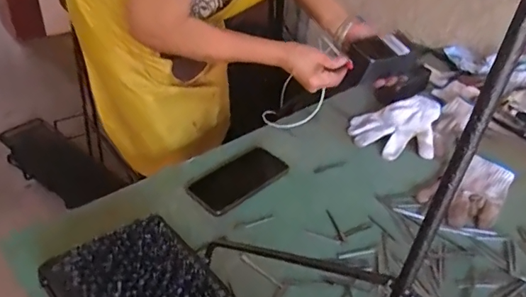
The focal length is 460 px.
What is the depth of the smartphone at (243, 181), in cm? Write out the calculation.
Edge pixels: (200, 204), (275, 156)
True size across the line of sight ≈ 14.0 cm
Size in the image = √((275 − 200)² + (204 − 156)²) = 89 px
Distance = focal length × true size ÷ size in the image = 460 × 14.0 ÷ 89 = 72.4 cm
